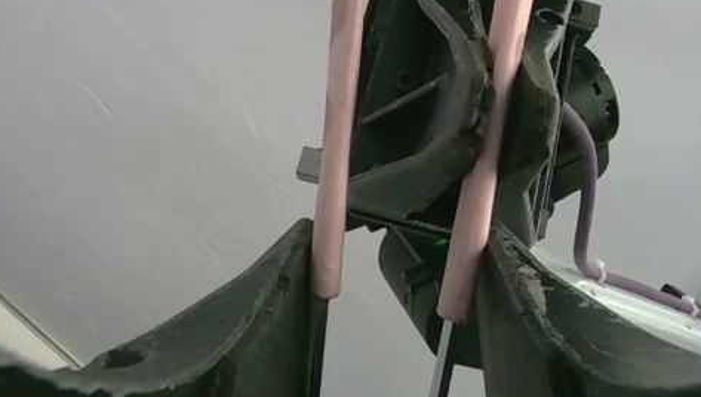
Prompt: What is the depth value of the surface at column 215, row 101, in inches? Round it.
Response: 26 in

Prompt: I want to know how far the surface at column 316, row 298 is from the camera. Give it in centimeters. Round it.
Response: 13 cm

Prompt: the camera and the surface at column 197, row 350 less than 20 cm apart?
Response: yes

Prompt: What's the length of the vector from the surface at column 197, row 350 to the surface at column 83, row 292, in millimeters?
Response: 670 mm

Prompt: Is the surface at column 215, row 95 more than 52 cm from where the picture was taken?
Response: yes

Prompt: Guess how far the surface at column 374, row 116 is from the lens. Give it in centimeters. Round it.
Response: 18 cm

